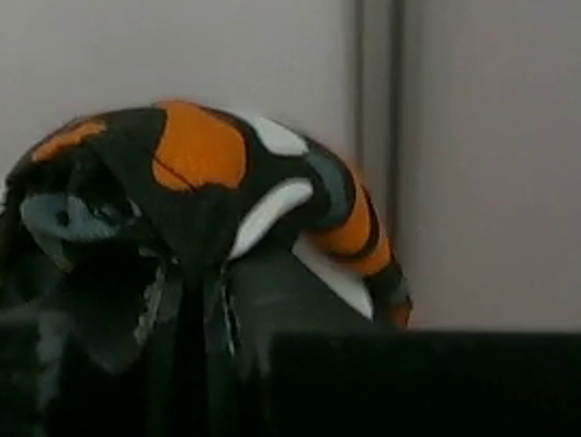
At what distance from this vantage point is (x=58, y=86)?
1.387 feet

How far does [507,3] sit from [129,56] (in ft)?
0.629

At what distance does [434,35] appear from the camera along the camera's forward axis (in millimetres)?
478

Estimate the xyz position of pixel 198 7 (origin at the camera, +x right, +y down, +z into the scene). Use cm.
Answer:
(-4.6, -11.1, 42.8)

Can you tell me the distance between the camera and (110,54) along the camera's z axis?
42.3cm

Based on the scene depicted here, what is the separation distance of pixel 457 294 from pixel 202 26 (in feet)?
0.861

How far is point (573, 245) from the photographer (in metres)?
0.443

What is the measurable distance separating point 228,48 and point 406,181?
6.63 inches

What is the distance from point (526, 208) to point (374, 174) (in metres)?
0.118

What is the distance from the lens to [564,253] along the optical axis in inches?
17.92

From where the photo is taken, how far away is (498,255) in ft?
1.693

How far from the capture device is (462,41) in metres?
0.464

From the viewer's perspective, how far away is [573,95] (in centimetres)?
39.6

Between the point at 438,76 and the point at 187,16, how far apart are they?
6.13 inches

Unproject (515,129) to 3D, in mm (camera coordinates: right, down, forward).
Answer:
(119, -48, 450)

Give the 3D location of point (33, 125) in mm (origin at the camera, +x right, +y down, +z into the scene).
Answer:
(-133, -49, 431)

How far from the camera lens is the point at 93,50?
418 millimetres

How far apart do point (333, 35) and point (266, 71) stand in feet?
0.145
